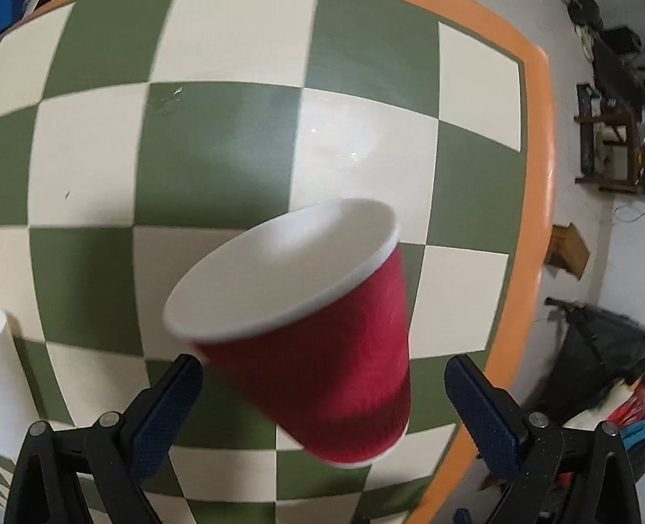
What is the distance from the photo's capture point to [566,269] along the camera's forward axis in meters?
1.07

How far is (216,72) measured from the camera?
11.8 cm

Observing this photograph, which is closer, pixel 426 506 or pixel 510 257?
pixel 510 257

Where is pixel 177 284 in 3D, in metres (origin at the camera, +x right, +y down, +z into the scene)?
(-0.070, 0.010, 0.131)

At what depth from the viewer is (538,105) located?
6.37 inches

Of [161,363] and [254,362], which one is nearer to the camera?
[254,362]

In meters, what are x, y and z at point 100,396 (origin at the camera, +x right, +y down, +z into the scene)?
(-0.146, 0.087, 0.139)

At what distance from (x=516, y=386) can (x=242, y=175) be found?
178.5cm

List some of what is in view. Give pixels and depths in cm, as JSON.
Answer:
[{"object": "red ribbed paper cup", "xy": [320, 352], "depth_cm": 7.5}]

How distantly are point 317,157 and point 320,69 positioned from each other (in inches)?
1.91

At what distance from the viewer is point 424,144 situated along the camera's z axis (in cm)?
15.0

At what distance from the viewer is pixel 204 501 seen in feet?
0.58

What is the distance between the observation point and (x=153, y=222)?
0.13 m

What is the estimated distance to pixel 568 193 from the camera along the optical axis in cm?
112.9

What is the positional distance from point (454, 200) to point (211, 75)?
0.492 ft

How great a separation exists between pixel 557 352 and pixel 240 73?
2065mm

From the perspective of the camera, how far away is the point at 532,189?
0.574ft

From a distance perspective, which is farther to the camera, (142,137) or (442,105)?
(442,105)
